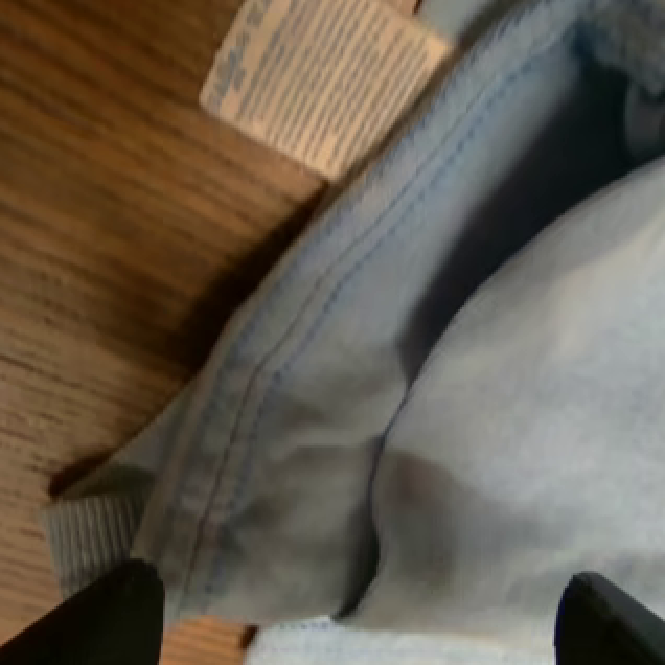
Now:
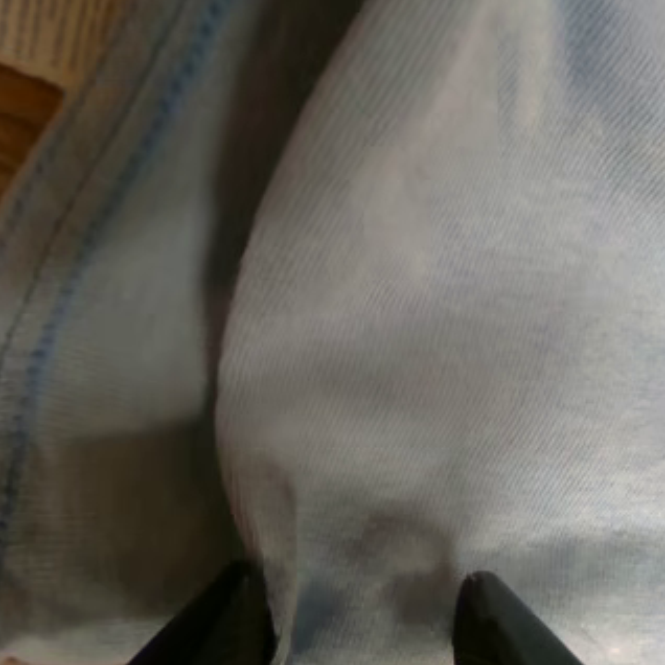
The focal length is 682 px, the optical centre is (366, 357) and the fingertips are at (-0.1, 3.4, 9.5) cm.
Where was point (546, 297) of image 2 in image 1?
[642, 369]
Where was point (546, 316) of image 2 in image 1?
[640, 383]
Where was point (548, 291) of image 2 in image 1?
[645, 365]
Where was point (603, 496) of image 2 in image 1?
[657, 524]
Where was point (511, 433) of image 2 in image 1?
[601, 470]
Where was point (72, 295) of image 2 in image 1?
[313, 335]
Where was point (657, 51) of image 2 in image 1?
out of view
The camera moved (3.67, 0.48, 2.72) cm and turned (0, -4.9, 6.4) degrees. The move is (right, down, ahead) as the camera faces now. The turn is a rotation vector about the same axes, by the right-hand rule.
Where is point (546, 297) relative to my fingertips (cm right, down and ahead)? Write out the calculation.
Same point in image 1: (642, 369)
Lens distortion: small
With the camera's turn undone = (642, 369) rotated by (0, 4.9, -6.4) degrees = (712, 334)
Shift in x = 712 - 546 = 166 px
Pixels from centre = 712 - 366 = 346 px
Depth = (focal length * move right - pixels from centre * move ahead) / shift = (682 * 3.67 - 346 * 2.72) / 166 = (2502.94 - 941.12) / 166 = 1561.82 / 166 = 9.4 cm
Right of the camera = (x - centre x) * depth / focal length = (546 - 366) * 9.4 / 682 = 2.5 cm
Down from the camera = (y - centre y) * depth / focal length = (297 - 357) * 9.4 / 682 = -0.8 cm
Offset = (right, down, depth) - fingertips = (2.5, -0.8, 9.4) - (-0.1, 3.4, 9.5) = (2.6, -4.2, -0.1) cm
If I closed now, would that point be between the fingertips? no
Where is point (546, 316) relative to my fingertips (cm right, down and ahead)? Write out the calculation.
Same point in image 1: (640, 383)
Lens distortion: small
With the camera's turn undone = (640, 383) rotated by (0, 4.9, -6.4) degrees = (711, 349)
Shift in x = 711 - 546 = 165 px
Pixels from centre = 711 - 366 = 345 px
Depth = (focal length * move right - pixels from centre * move ahead) / shift = (682 * 3.67 - 345 * 2.72) / 165 = (2502.94 - 938.4) / 165 = 1564.54 / 165 = 9.5 cm
Right of the camera = (x - centre x) * depth / focal length = (546 - 366) * 9.5 / 682 = 2.5 cm
Down from the camera = (y - centre y) * depth / focal length = (316 - 357) * 9.5 / 682 = -0.6 cm
Offset = (right, down, depth) - fingertips = (2.5, -0.6, 9.5) - (-0.1, 3.4, 9.5) = (2.6, -4.0, 0.0) cm
If I closed now, would that point be between the fingertips? no
